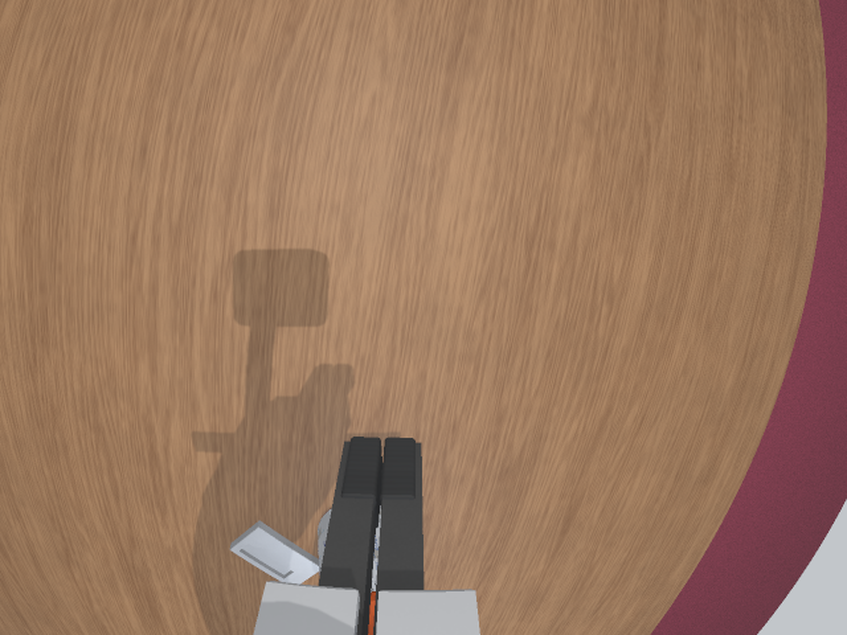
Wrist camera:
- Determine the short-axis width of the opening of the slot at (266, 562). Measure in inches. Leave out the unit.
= 0.6
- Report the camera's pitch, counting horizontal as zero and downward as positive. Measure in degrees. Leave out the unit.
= 71
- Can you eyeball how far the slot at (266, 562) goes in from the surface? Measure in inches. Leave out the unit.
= 0.2
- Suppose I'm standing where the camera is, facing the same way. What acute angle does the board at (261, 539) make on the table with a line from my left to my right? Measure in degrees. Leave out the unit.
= 50
